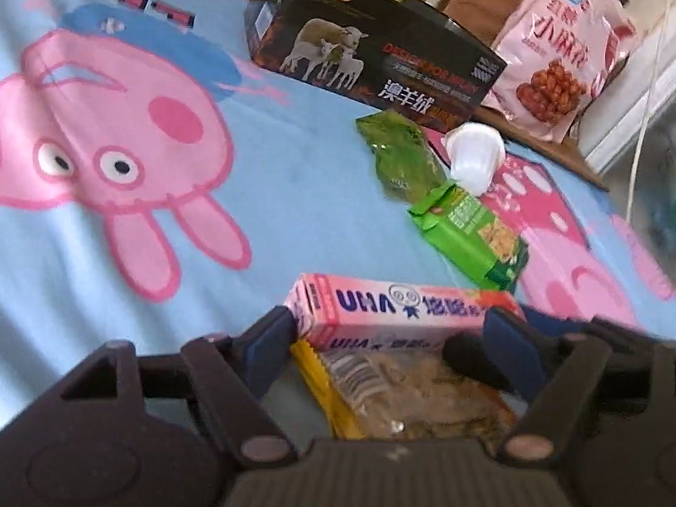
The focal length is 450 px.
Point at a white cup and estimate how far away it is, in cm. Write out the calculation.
Pixel: (474, 155)
Endpoints: (446, 134), (496, 171)
Apparent span = sqrt((496 - 446)**2 + (171 - 134)**2) = 62 px
Real span ~ 4.6 cm
Distance from the camera = focal length * real span / apparent span = 450 * 4.6 / 62 = 33.4 cm
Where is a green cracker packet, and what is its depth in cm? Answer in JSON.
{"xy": [467, 234], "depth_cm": 24.4}
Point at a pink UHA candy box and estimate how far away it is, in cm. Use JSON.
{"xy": [392, 319], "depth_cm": 14.9}
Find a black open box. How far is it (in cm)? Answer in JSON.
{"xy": [368, 52], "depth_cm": 30.5}
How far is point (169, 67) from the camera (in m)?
0.222
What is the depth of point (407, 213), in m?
0.255
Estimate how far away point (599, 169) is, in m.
0.747
